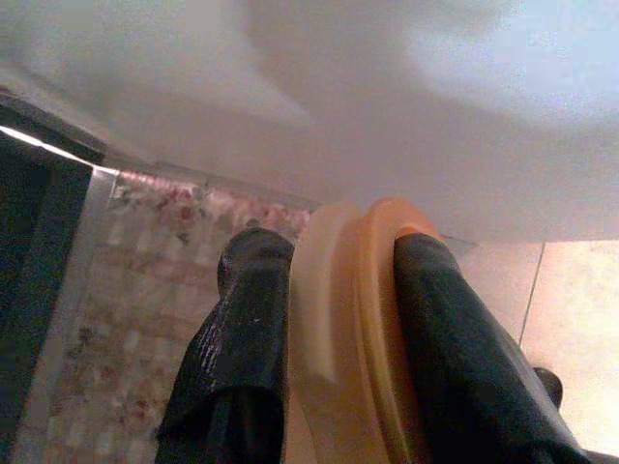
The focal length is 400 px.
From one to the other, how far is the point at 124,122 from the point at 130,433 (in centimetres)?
51.2

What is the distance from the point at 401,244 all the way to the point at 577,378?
72.2cm

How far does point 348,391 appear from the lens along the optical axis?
0.064m

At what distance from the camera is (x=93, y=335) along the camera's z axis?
0.648m

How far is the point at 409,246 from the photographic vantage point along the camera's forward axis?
0.078 metres

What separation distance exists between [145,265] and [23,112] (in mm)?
282

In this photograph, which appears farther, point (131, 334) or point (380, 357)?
point (131, 334)

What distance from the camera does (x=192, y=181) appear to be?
2.140ft

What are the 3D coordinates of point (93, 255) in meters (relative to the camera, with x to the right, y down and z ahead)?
(-0.369, 0.043, 0.651)

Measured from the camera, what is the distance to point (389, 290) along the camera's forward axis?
7.2 cm

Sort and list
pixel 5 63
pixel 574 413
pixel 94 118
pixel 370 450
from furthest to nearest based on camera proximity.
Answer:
pixel 574 413 > pixel 94 118 > pixel 5 63 > pixel 370 450

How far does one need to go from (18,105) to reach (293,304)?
0.508m

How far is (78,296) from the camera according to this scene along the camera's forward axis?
0.650m

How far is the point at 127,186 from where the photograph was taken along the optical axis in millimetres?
653

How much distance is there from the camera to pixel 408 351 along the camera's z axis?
0.063 meters

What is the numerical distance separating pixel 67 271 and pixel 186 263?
0.203 m

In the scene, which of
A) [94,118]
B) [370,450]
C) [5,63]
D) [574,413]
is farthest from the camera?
[574,413]

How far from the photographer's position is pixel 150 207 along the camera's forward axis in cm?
65.2

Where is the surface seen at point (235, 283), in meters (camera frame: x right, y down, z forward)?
(-0.013, 0.009, 0.068)

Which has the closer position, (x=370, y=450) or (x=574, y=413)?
(x=370, y=450)

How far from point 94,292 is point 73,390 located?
0.166 meters

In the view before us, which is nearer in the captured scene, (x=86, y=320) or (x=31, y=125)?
(x=31, y=125)

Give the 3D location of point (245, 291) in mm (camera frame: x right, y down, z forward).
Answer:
(-11, 10, 65)
